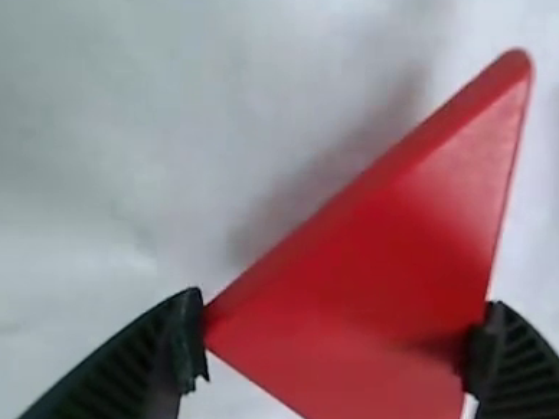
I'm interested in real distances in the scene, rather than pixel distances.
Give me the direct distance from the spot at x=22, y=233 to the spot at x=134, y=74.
4.8 cm

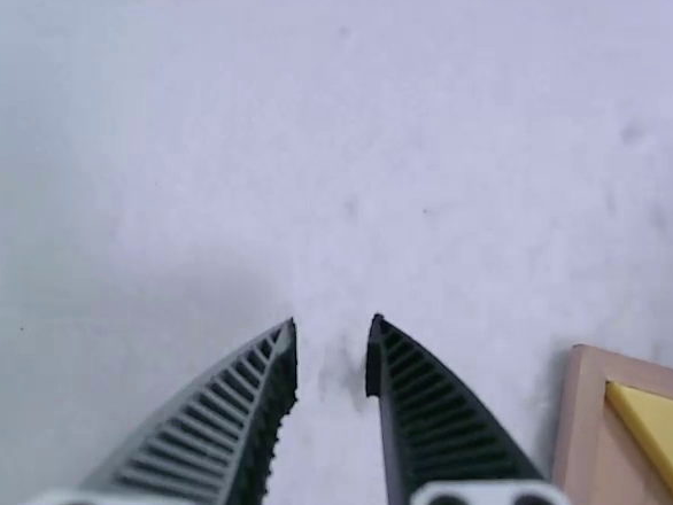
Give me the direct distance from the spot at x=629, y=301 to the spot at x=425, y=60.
10.9 cm

